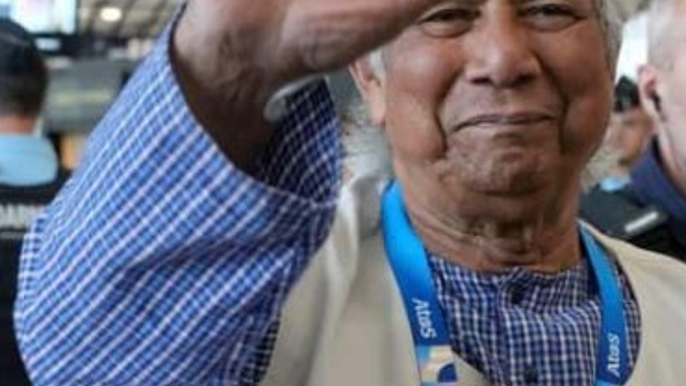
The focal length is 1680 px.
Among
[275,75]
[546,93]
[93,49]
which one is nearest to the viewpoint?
[275,75]

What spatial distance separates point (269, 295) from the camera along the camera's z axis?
1.00 metres

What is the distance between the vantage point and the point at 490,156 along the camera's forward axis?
1323 mm

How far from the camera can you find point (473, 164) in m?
1.33

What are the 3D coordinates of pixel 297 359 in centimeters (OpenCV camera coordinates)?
(-3, 11, 116)

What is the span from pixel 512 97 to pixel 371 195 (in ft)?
0.52

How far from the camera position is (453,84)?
4.34 ft

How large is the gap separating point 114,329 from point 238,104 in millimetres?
156

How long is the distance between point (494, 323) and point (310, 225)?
1.25 ft

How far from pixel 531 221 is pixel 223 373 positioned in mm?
405

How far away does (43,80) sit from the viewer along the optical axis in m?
4.00

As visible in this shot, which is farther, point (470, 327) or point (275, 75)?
point (470, 327)

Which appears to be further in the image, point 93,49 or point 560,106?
point 93,49

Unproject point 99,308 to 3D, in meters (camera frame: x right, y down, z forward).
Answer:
(-0.14, 0.07, 1.01)

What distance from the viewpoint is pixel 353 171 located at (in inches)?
59.8

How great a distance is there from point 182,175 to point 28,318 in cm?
16

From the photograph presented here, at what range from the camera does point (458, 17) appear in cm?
132

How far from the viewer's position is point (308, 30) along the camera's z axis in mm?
942

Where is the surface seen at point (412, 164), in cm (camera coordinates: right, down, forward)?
(6, -2, 138)

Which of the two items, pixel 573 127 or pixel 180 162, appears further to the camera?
pixel 573 127

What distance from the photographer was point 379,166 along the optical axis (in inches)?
59.8

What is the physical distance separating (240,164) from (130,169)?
0.21 ft

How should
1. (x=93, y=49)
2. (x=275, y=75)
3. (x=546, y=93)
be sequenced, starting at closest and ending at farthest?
(x=275, y=75) → (x=546, y=93) → (x=93, y=49)
